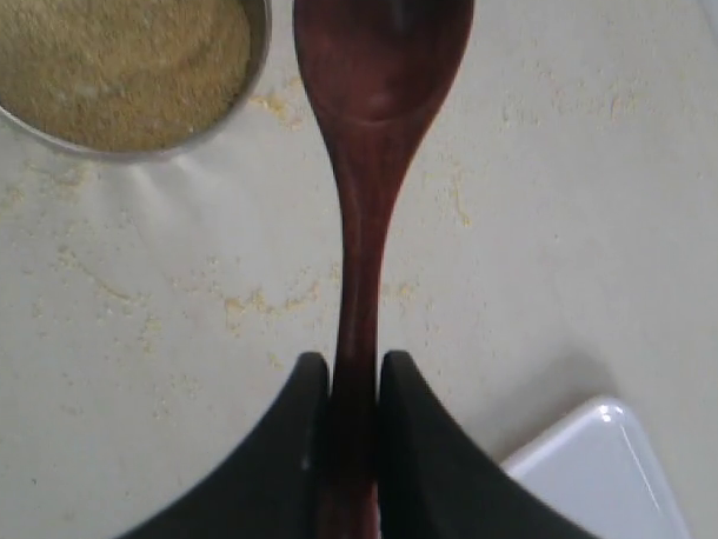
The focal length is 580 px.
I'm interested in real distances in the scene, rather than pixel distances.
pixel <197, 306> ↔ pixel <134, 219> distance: 5.7 cm.
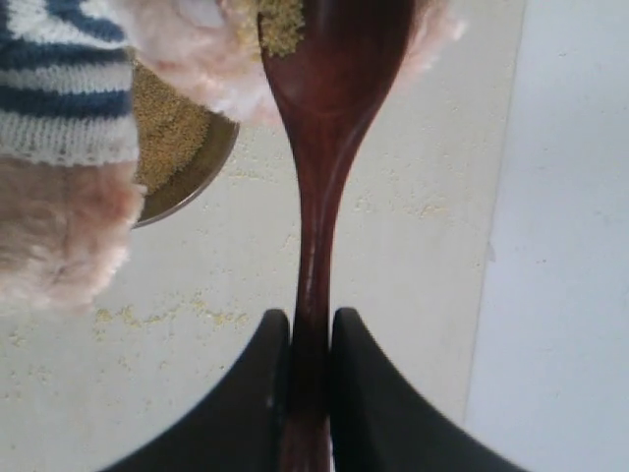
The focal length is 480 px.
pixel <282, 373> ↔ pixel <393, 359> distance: 44.8 cm.
